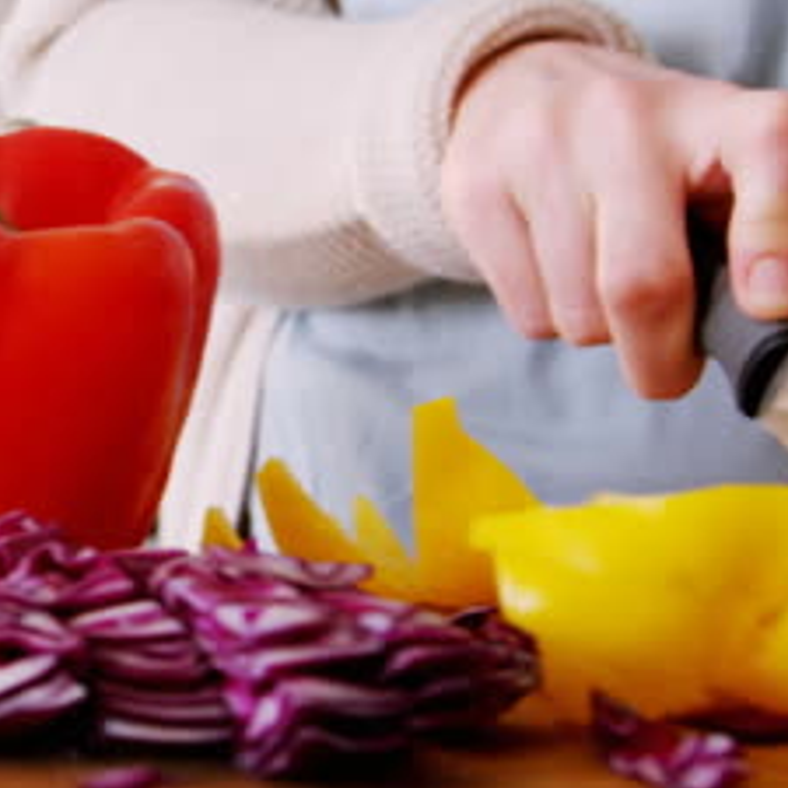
[request] What would a ruler say the shredded red cabbage @ (667, 751) is, lengthwise? A rough figure will do. Tell me briefly.
[reply] Estimated 3 centimetres.
[request] What depth would a depth sensor at the camera report for the shredded red cabbage @ (667, 751)? A rough figure will do. Tell me briefly.
[reply] 61 centimetres or so.
